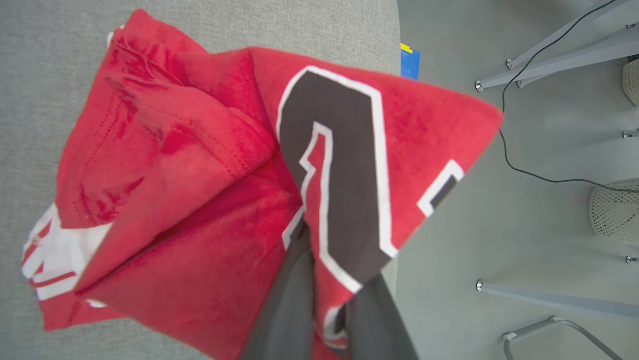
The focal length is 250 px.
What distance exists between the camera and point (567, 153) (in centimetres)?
131.3

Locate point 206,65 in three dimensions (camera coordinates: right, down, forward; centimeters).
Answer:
(-6.1, -6.3, 13.5)

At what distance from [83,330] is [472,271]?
1.259 meters

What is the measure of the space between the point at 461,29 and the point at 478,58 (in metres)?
0.157

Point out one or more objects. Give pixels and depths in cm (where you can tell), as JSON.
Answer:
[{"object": "floor", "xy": [479, 220], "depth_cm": 103.7}, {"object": "thin dark cable", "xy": [518, 171]}]

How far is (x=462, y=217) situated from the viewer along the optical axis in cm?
98.1

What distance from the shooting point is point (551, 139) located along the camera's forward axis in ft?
4.170

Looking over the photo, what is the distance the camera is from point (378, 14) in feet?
0.831

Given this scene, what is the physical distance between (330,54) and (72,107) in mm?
194

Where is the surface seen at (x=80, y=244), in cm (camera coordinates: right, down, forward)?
(-12.9, 3.5, 12.9)

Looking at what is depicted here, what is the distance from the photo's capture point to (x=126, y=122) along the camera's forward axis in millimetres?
139

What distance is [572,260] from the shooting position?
4.201 feet

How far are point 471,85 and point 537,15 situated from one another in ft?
2.352

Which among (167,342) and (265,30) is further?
(265,30)

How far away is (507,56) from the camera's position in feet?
3.873

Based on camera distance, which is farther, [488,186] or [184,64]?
[488,186]

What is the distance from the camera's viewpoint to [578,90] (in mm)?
1321

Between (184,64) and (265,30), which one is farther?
(265,30)
